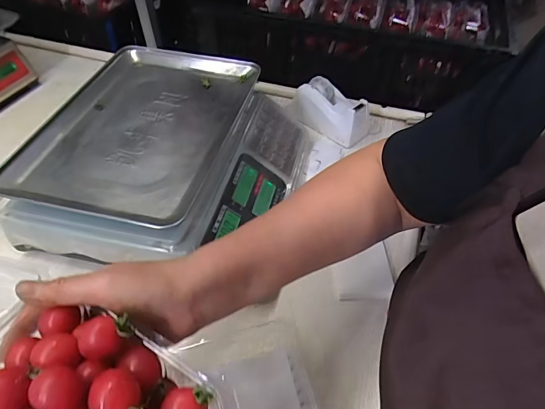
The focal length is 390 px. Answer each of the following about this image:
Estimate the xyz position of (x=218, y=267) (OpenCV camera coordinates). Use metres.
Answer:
(-0.042, 0.049, 0.304)

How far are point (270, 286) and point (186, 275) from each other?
80mm

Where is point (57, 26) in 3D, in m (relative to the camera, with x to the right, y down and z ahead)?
(-0.550, -0.455, 1.003)

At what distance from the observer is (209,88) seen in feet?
1.94

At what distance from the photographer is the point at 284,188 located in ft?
1.86

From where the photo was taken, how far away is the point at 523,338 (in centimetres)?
21.6

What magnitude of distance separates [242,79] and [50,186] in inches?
12.22

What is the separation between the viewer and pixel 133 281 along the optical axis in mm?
276

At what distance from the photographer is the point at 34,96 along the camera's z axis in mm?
781

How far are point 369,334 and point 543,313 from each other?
0.29 m

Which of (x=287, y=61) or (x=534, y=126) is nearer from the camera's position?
(x=534, y=126)

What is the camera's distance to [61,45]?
34.83 inches

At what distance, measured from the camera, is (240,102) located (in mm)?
584

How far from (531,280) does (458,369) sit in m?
0.07

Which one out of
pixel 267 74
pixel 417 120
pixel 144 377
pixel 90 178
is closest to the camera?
pixel 144 377

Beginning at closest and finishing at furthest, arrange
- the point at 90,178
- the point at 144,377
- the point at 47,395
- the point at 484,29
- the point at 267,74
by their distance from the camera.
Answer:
the point at 47,395
the point at 144,377
the point at 90,178
the point at 484,29
the point at 267,74

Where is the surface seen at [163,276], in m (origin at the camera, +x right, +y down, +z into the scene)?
(-0.080, 0.053, 0.287)

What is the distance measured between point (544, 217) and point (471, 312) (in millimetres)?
73

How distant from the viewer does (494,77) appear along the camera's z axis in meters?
0.28

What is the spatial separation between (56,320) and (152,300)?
69 millimetres

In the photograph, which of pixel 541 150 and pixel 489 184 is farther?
pixel 489 184

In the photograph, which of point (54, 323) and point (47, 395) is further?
point (54, 323)

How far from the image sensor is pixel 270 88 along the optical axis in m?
0.78
